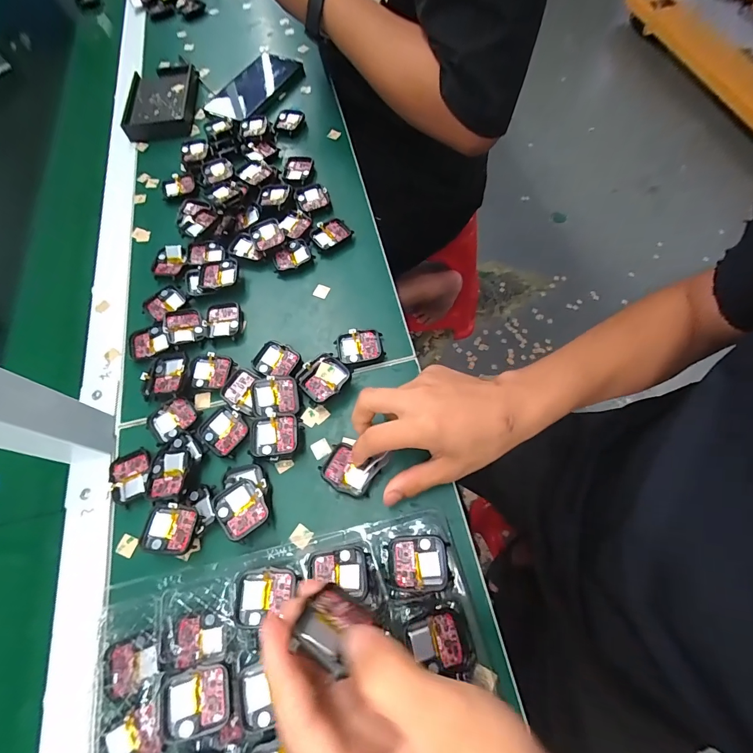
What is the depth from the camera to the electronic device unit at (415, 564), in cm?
28.0
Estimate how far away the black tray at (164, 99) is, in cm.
56.3
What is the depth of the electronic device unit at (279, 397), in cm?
34.9
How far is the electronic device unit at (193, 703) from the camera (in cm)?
25.5
